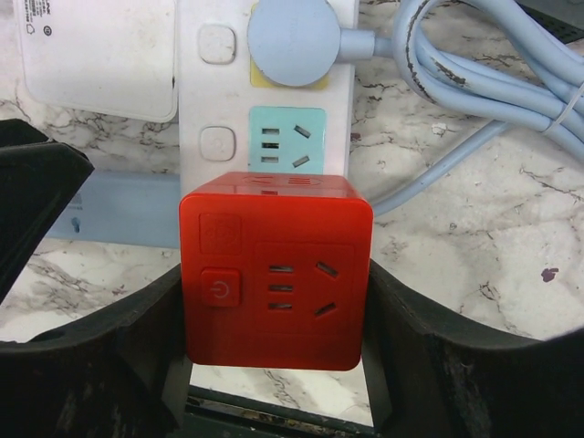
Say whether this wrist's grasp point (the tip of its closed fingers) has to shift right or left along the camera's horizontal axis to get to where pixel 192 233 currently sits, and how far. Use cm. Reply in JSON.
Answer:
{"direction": "left", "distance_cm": 2.5}

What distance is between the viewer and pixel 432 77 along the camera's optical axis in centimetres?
13.9

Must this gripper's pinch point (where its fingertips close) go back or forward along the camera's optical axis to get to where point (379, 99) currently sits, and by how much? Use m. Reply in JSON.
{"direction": "forward", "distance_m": 0.045}

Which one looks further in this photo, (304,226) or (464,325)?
(304,226)

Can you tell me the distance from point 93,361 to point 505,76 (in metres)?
0.17

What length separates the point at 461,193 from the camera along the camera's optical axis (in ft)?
0.66

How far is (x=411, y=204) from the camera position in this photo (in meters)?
0.21

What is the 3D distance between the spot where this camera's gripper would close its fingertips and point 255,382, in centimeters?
16.4

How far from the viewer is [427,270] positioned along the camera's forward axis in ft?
0.71

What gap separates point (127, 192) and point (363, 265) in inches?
6.37

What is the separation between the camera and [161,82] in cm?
19.4

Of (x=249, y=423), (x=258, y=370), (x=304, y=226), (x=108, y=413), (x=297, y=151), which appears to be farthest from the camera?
(x=249, y=423)

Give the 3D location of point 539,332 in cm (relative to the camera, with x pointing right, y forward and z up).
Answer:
(14.8, 21.4, -6.7)

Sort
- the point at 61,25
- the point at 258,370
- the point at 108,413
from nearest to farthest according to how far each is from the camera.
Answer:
1. the point at 108,413
2. the point at 61,25
3. the point at 258,370

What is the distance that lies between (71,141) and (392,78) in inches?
8.43

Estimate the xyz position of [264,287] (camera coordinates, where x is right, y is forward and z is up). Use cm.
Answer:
(-0.9, 11.0, -2.0)

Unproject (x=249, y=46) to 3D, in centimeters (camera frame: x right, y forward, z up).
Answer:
(-1.8, 13.8, 6.8)

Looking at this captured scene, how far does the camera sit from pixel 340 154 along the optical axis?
0.16 metres

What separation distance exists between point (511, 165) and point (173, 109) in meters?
0.19

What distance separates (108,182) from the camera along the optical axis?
8.40 inches

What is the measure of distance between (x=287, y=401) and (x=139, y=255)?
0.16 meters

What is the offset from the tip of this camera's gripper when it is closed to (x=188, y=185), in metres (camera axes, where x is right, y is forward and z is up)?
(-0.044, 0.018, 0.036)

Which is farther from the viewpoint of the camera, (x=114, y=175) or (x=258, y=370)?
(x=258, y=370)

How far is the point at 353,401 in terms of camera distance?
0.26m

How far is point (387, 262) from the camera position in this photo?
0.727 ft

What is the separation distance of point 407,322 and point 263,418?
253 mm

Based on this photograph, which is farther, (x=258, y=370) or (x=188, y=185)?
(x=258, y=370)
